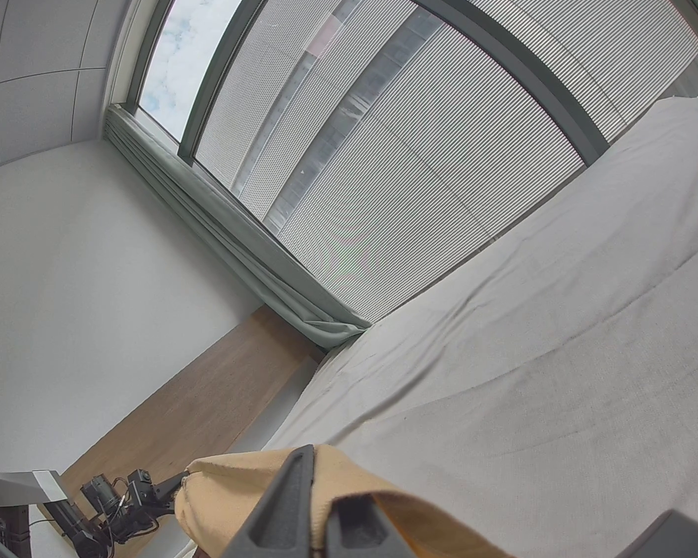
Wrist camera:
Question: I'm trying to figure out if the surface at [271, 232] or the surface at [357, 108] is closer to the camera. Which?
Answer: surface at [357, 108]

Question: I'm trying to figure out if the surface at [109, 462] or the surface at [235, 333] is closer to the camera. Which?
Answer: surface at [109, 462]

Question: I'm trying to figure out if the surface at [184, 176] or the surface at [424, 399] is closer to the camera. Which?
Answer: surface at [424, 399]

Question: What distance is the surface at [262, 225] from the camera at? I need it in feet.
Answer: 4.7

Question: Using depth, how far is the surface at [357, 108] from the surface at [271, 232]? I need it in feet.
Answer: 2.6

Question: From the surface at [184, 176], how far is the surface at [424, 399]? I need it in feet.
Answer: 5.4

